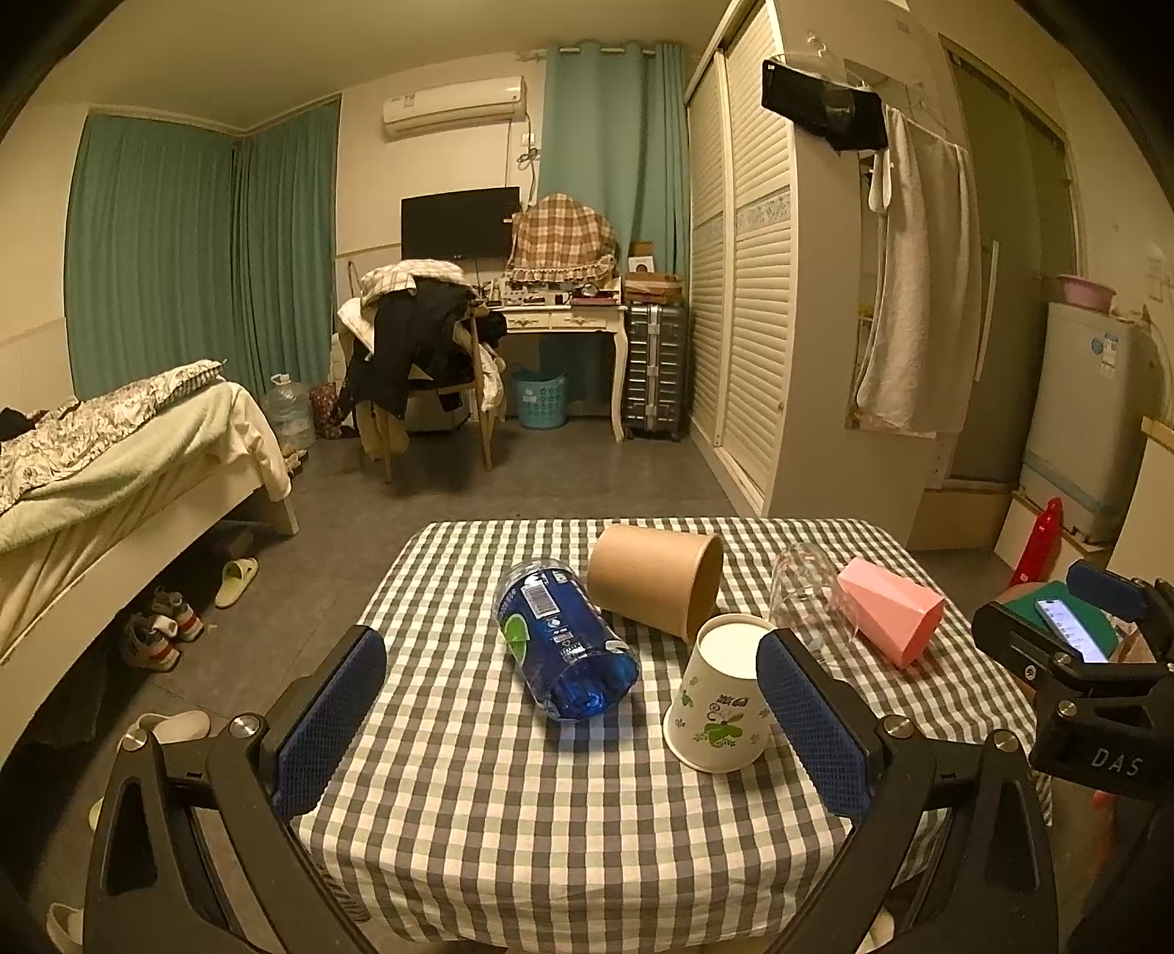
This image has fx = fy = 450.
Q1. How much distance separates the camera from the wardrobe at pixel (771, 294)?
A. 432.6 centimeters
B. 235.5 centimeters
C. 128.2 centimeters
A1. C.

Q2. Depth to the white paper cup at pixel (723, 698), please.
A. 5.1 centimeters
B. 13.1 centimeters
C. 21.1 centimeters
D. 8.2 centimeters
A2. C.

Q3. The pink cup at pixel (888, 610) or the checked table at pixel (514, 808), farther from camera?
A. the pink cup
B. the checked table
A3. A.

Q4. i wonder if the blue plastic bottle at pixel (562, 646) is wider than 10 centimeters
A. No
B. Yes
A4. A.

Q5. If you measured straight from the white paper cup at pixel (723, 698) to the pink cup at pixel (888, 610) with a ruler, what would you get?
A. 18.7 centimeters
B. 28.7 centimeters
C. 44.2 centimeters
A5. A.

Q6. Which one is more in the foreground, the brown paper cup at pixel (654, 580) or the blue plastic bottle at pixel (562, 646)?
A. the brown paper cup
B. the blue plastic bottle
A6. B.

